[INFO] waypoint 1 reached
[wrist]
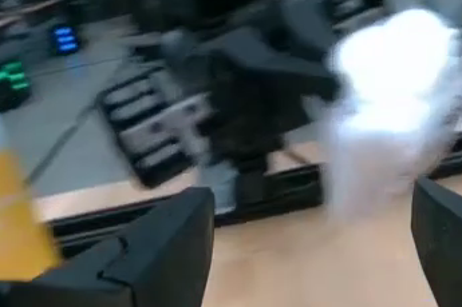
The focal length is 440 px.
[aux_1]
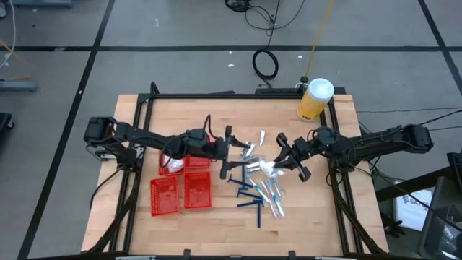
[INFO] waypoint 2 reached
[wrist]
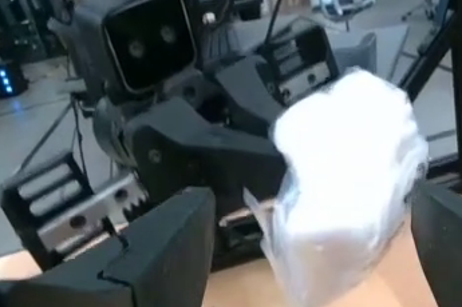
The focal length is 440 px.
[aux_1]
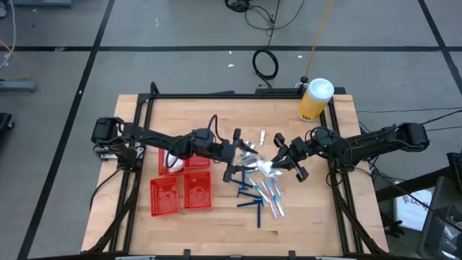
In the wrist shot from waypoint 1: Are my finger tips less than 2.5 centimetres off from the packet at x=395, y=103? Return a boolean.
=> false
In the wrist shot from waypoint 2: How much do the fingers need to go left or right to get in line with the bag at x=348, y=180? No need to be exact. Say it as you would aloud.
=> right one centimetre
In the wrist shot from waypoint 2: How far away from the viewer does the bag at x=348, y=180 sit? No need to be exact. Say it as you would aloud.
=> twelve centimetres
